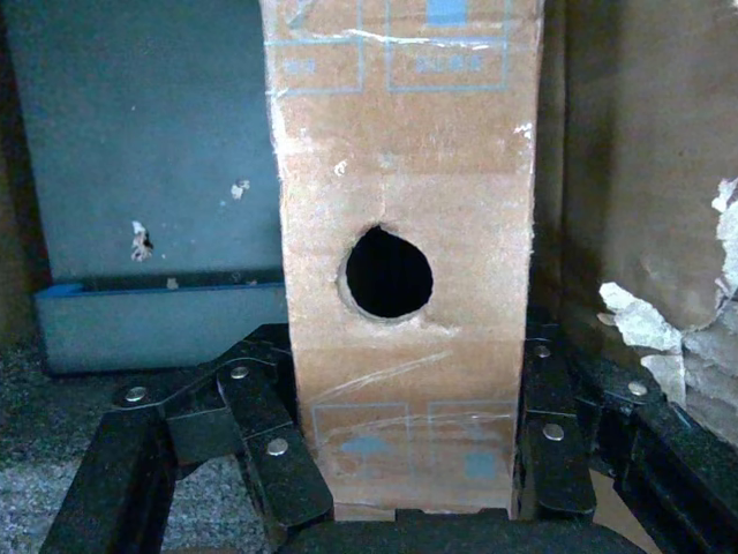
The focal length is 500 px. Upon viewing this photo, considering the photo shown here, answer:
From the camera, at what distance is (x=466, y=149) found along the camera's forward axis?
0.091 m

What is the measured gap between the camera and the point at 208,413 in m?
0.105

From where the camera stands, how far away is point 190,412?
10.4 cm

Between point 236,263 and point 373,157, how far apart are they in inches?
6.73

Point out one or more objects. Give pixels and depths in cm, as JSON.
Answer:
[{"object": "box", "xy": [408, 173], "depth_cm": 9.4}]

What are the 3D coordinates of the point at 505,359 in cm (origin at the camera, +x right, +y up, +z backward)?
(2.9, -1.7, -10.4)

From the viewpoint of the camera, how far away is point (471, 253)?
98 millimetres

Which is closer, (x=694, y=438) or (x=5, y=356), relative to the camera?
(x=694, y=438)

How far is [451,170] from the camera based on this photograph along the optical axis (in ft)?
0.304

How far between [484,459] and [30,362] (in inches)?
9.36

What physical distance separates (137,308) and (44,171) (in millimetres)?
80

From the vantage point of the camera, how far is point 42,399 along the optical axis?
0.224 m

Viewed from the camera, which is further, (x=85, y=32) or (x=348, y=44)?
(x=85, y=32)

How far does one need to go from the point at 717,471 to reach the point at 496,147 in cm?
6.6

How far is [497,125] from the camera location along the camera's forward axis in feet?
0.294

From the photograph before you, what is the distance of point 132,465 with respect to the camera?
3.42 inches

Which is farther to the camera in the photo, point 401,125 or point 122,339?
point 122,339

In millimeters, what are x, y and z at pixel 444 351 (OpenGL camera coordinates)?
(16, -16, -105)
